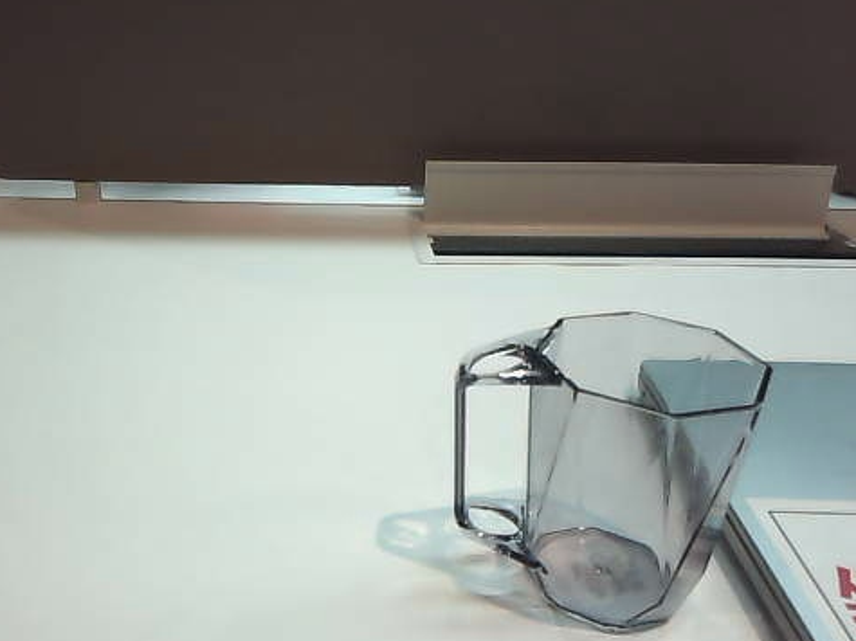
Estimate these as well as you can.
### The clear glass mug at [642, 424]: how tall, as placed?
4.0 in

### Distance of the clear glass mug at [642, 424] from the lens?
10.4 in

